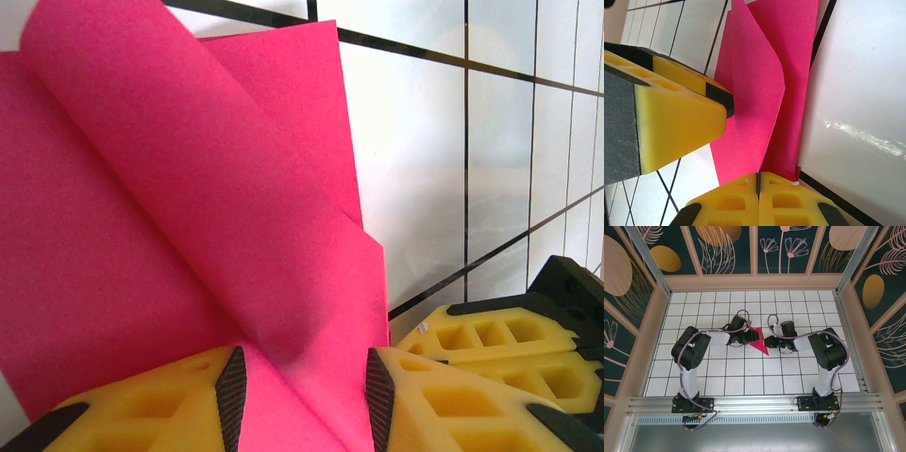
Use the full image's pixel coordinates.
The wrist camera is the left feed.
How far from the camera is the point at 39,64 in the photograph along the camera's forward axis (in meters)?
0.062

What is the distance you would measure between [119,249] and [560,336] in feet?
0.443

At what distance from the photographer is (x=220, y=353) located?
0.083 m

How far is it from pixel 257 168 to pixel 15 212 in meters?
0.047

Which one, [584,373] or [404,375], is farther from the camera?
[584,373]

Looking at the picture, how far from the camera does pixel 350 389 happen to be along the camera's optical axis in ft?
0.380

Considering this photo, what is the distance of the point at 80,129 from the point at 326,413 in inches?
3.88

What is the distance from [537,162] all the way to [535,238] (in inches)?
2.10

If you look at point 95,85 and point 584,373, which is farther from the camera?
point 584,373

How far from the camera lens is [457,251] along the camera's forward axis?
0.594 ft

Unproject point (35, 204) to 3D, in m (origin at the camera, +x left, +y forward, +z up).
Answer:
(0.047, 0.065, 0.004)

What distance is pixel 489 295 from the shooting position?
0.708 ft

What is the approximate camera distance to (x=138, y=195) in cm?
7.6

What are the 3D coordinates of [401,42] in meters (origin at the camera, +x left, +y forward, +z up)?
(-0.037, 0.135, 0.068)

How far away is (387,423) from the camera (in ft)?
0.243

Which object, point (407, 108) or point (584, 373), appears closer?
point (584, 373)

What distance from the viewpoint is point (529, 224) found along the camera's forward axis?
256mm

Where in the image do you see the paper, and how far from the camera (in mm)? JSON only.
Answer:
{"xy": [141, 236], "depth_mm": 78}
